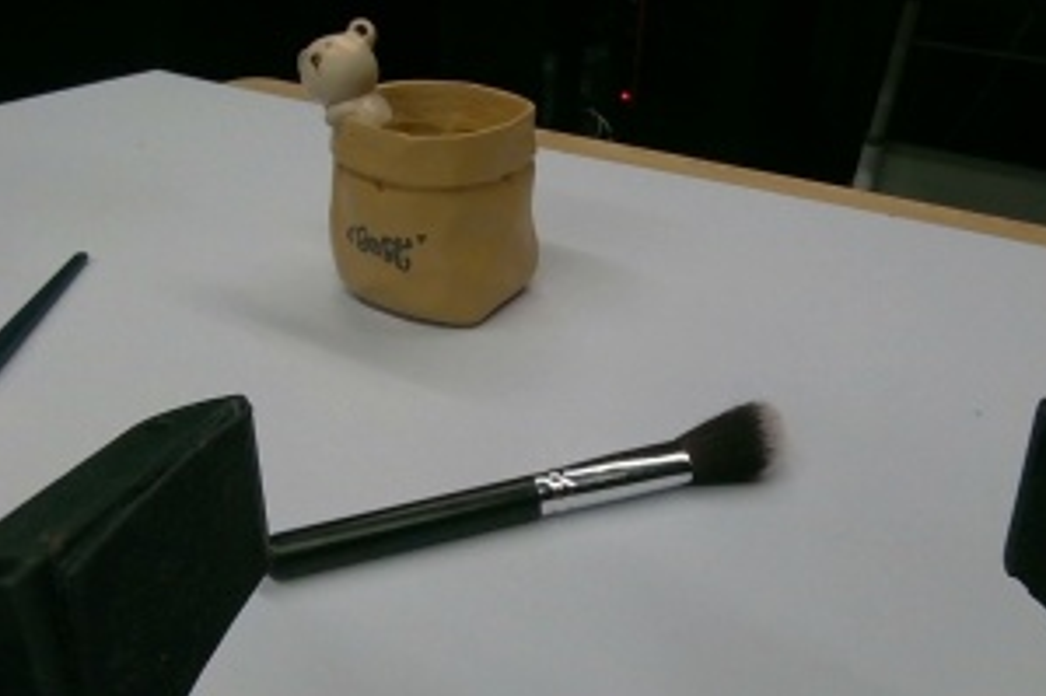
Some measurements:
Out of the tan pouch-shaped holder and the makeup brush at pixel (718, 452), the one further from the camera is the tan pouch-shaped holder.
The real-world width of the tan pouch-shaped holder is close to 8 cm.
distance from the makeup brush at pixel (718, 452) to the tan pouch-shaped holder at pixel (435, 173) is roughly 14 cm
